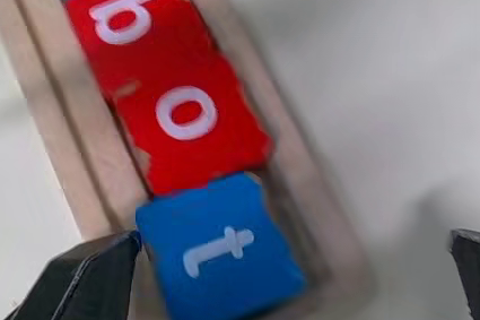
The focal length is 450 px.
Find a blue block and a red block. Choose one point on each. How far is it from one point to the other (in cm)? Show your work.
Blue block: pixel (225, 264), depth ≈ 10.0 cm
Red block: pixel (194, 132), depth ≈ 11.8 cm
Offset across the image ≈ 3.3 cm
Depth offset = 11.8 - 10.0 = 1.8 cm
Distance = √(offset across the image² + depth offset²) = √(3.3² + 1.8²) = 3.8 cm
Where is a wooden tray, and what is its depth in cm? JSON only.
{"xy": [92, 161], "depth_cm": 12.3}
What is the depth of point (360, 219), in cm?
12.9
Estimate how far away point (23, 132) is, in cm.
13.5
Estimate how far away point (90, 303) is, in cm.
7.5
